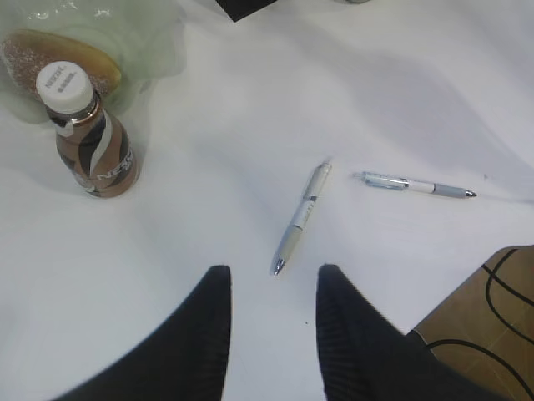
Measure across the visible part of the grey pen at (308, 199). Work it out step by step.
Physical size ≈ 14.1 cm
Edge pixels: (274, 273), (327, 160)
Size in pixels = sqrt((327 - 274)^2 + (273 - 160)^2) = 125 px
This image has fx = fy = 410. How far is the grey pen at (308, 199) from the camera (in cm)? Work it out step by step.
Depth = focal length * physical size / size in pixels = 410 * 14.1 / 125 = 46.2 cm
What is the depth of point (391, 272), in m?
0.440
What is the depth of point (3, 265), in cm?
38.0
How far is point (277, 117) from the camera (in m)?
0.482
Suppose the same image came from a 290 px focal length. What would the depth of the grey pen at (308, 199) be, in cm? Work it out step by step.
Depth = focal length * physical size / size in pixels = 290 * 14.1 / 125 = 32.7 cm
